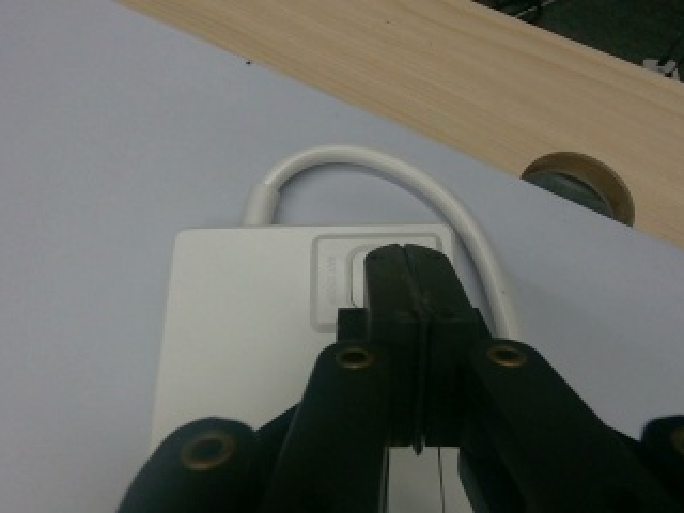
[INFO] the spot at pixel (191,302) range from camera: 14 cm
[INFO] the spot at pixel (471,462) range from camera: 7 cm
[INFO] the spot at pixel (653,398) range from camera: 14 cm
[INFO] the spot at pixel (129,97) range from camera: 19 cm
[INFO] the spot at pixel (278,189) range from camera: 17 cm
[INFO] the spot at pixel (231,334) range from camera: 13 cm
